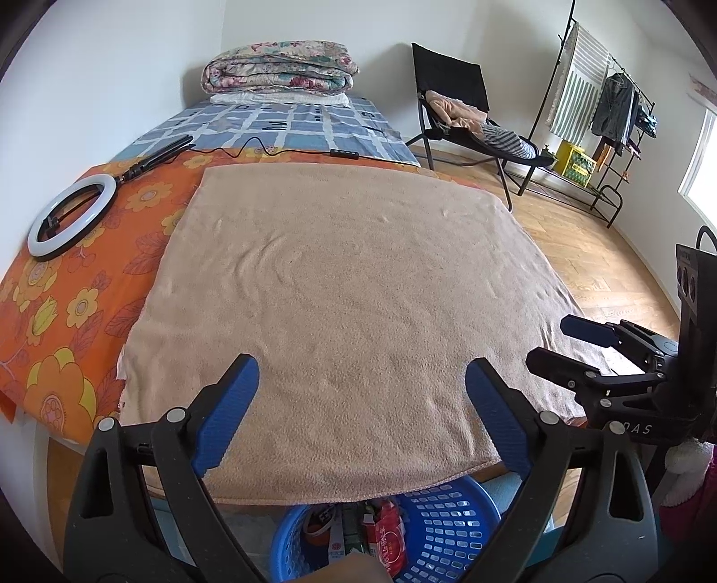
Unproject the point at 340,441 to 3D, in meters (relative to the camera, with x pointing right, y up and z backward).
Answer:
(-0.015, -0.129, -0.199)

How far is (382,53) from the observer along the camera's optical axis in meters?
1.263

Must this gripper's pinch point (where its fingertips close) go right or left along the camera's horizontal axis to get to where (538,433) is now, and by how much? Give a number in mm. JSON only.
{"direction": "right", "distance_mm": 53}

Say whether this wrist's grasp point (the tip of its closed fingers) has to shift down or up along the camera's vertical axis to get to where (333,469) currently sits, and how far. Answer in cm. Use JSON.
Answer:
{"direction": "down", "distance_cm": 10.9}

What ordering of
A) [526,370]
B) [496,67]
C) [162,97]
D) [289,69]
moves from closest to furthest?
[526,370]
[162,97]
[289,69]
[496,67]

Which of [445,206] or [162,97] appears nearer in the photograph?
[445,206]

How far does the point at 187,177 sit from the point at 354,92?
4.754ft

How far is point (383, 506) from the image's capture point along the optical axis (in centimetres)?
29.7

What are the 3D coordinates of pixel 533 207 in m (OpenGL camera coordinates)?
(1.141, 0.496, -1.502)

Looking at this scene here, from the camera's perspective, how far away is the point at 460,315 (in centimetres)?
31.5

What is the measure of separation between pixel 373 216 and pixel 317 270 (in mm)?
150

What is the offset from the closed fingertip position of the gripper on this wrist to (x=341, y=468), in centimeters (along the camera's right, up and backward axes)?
(-1.3, -10.9, -4.8)

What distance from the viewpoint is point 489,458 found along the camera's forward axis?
0.204 metres

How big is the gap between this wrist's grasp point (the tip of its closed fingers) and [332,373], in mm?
120

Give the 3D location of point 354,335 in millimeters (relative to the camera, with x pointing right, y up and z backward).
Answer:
(-5, -51, -269)

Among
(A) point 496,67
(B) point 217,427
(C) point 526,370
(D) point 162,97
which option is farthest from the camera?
(A) point 496,67

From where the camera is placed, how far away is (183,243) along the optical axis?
305 millimetres

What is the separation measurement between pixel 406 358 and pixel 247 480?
0.604ft

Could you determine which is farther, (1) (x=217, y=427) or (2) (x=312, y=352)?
(2) (x=312, y=352)

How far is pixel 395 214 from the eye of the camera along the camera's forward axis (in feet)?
1.425

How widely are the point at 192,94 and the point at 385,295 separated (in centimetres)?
146.0

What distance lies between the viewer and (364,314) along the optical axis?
289 mm

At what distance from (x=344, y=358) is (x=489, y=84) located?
2.022 meters

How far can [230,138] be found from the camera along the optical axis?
64.8 centimetres

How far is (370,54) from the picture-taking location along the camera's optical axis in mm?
1264

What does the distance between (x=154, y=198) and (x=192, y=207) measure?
119mm
